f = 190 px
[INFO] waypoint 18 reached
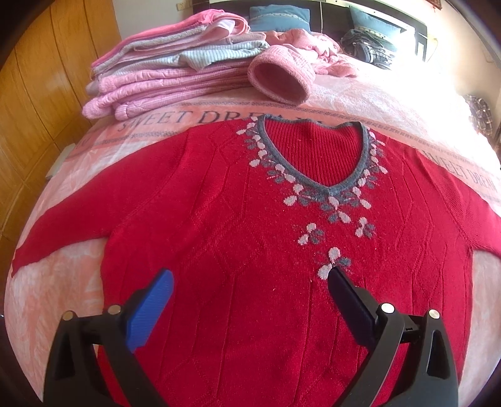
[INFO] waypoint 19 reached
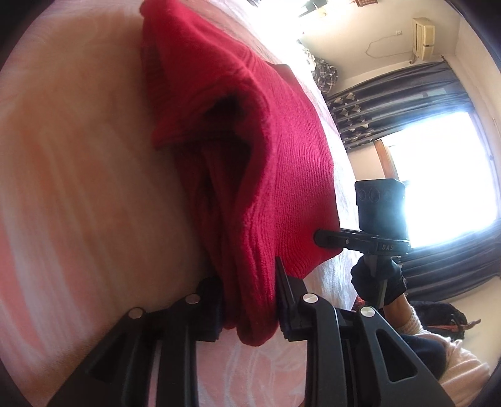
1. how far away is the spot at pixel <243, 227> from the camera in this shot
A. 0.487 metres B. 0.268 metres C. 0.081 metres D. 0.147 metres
C. 0.081 metres
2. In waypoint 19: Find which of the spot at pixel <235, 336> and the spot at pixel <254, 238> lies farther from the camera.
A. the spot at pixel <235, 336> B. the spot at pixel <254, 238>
A. the spot at pixel <235, 336>
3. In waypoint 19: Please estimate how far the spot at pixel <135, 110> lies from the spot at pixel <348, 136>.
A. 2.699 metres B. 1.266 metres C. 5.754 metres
A. 2.699 metres
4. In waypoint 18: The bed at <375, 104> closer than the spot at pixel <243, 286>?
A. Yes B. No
B. No
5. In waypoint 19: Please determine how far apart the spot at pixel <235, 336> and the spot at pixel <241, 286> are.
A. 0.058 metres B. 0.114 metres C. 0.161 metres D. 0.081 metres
A. 0.058 metres
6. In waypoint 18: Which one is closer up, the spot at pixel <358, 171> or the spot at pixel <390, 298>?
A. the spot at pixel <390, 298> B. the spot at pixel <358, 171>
A. the spot at pixel <390, 298>
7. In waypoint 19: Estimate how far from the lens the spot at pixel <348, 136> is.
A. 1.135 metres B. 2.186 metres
B. 2.186 metres
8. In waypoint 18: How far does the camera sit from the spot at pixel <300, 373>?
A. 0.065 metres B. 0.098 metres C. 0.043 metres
B. 0.098 metres
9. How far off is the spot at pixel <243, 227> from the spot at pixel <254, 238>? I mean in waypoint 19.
0.008 metres
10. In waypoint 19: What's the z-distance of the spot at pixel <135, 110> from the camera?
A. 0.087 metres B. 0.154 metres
A. 0.087 metres
